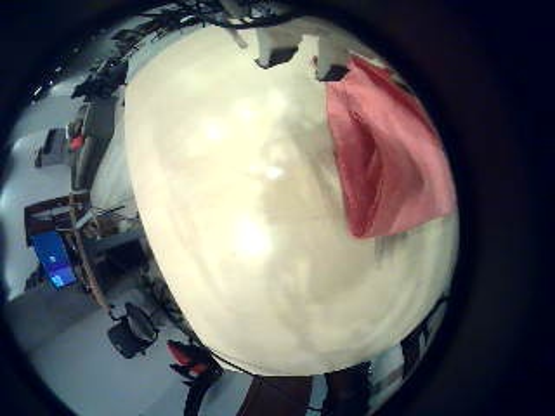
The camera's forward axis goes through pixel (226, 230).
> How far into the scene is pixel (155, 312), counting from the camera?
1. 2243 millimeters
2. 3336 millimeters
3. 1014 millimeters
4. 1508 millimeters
4
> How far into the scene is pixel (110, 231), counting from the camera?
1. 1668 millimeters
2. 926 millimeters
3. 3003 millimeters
1
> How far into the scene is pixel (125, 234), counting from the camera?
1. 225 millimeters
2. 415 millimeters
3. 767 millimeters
3
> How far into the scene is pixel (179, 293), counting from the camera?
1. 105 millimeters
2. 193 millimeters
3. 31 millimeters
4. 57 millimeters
2
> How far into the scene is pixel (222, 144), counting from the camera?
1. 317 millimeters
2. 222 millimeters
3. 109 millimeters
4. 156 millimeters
3
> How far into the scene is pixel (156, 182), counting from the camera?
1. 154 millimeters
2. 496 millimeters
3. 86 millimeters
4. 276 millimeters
1
